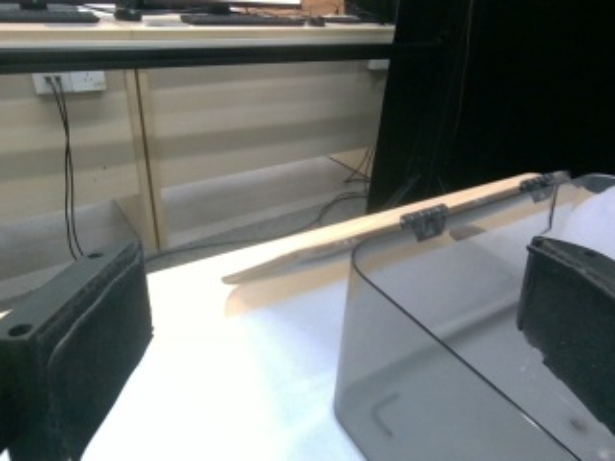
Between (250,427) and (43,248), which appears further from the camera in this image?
(43,248)

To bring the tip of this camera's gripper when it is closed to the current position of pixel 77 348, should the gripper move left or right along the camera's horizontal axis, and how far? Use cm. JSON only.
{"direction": "left", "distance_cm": 4.2}

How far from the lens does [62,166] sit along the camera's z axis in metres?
1.148

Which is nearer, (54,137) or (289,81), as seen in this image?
(54,137)

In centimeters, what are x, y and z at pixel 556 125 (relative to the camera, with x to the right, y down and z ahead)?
(68.4, -28.8, 116.6)

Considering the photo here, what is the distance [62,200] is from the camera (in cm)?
119.4

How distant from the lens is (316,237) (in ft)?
1.374

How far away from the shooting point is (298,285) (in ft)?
1.025

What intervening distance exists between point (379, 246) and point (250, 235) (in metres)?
1.486

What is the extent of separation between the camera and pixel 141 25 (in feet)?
3.763

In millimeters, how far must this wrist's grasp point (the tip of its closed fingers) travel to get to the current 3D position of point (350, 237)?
313

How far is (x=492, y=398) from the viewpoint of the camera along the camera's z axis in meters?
0.121

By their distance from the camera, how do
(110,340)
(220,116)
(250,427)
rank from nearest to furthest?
(110,340) < (250,427) < (220,116)

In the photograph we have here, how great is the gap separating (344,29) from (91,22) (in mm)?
820

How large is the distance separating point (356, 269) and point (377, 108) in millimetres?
1714

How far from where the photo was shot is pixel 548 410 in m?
0.233

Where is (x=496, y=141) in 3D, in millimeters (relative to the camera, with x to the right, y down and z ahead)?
(594, -281, 1327)

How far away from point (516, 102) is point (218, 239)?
1105 mm

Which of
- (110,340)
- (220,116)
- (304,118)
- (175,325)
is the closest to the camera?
(110,340)

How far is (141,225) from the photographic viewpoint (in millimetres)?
1490

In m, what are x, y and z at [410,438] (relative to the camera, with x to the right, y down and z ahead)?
(0.039, 0.080, 0.160)

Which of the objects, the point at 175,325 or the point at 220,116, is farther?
the point at 220,116

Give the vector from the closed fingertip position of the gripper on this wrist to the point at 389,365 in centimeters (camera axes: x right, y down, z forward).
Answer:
(2.5, 4.5, 4.7)

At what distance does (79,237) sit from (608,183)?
158.6 cm

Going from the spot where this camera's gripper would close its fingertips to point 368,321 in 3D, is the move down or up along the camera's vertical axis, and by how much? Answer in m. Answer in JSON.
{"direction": "down", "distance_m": 0.030}

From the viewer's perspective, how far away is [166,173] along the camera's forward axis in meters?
1.377

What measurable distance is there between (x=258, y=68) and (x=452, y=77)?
62.1 cm
